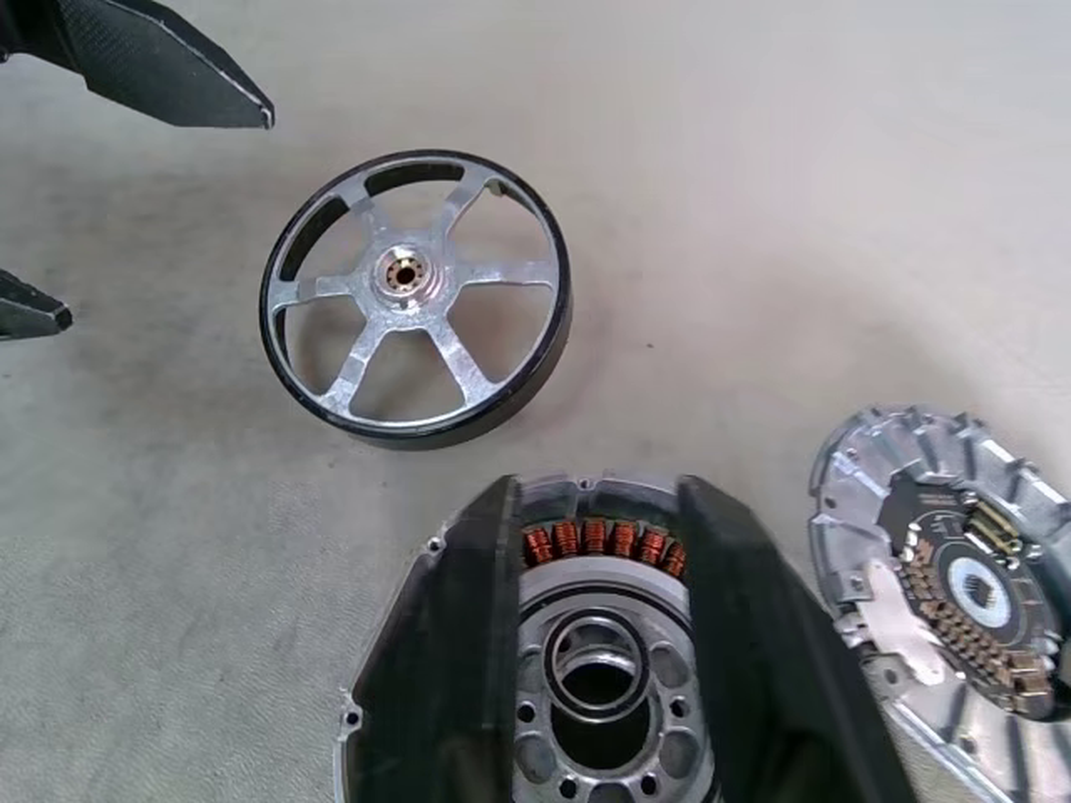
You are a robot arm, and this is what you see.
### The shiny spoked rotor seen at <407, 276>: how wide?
approximately 8 cm

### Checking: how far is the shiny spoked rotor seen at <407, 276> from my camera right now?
approximately 17 cm

